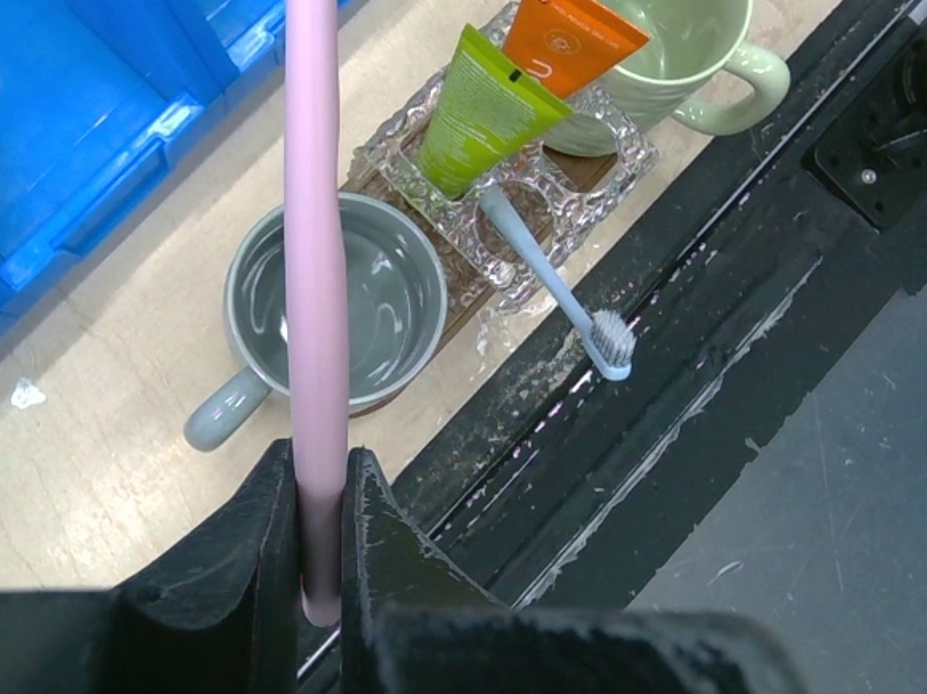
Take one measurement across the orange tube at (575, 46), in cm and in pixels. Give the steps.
Actual size ≈ 4.0 cm
Edge pixels: (519, 7), (608, 69)
Size in the image = √((608 − 519)² + (69 − 7)²) = 108 px
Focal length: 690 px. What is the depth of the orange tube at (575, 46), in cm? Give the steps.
Distance = focal length × actual size ÷ size in the image = 690 × 4.0 ÷ 108 = 25.6 cm
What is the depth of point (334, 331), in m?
0.10
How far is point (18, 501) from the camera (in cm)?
37.0
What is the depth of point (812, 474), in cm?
41.6
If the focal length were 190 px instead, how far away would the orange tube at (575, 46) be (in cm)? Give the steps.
Distance = focal length × actual size ÷ size in the image = 190 × 4.0 ÷ 108 = 7.0 cm
